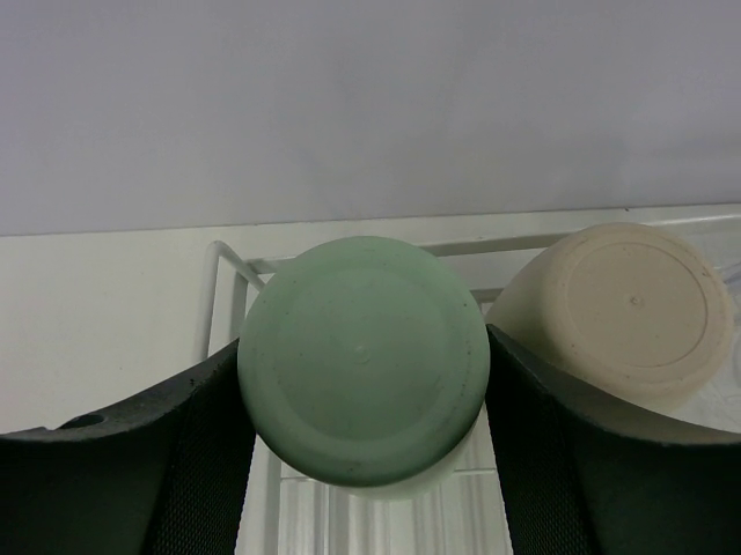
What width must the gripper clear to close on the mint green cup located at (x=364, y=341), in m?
0.059
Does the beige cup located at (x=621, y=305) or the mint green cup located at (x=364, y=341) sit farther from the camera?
beige cup
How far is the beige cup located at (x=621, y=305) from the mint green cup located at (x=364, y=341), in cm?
7.6
